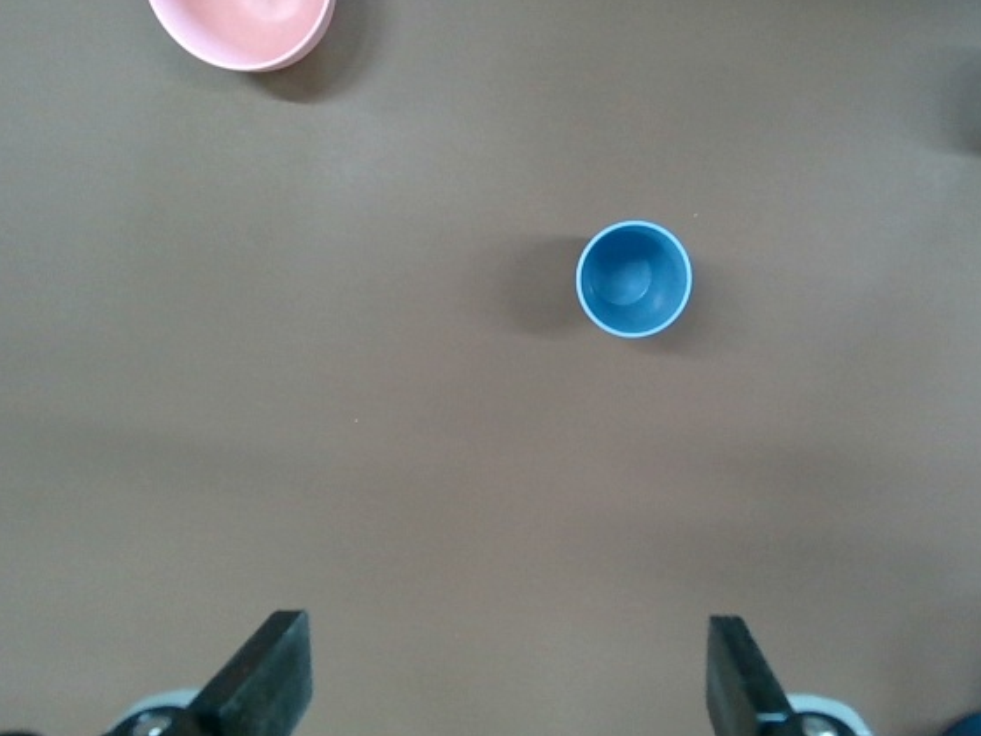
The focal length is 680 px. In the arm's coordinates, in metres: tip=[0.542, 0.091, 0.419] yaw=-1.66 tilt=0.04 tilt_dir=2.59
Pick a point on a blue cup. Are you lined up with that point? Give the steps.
Blue cup: at (635, 267)
Spot straight below the gripper: (551, 377)
Error right in the picture ≈ 0.070 m
Error up in the picture ≈ 0.092 m
Picture right, in the arm's axes = (cos(yaw), sin(yaw)) = (cos(-1.66), sin(-1.66)) = (-0.089, -0.996)
Picture up, in the arm's axes = (-sin(yaw), cos(yaw)) = (0.996, -0.089)
Move = error right × picture right + error up × picture up = 0.070 × (-0.089, -0.996) + 0.092 × (0.996, -0.089) = (0.085, -0.078) m
Goal = tip + move = (0.542, 0.091) + (0.085, -0.078) = (0.627, 0.013) m
Length of the move = √(0.085² + (-0.078)²) = 0.115 m
Lined up (within 0.02 m)? 0.115 ≥ 0.02, so no
